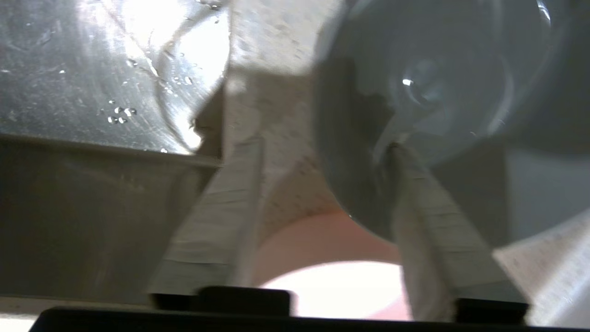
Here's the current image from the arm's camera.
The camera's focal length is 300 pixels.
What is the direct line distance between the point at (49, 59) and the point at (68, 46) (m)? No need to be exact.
0.03 m
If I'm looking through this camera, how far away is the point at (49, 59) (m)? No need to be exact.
0.33 m
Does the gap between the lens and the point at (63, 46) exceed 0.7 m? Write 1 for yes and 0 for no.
0
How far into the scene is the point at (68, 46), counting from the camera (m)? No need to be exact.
0.32 m
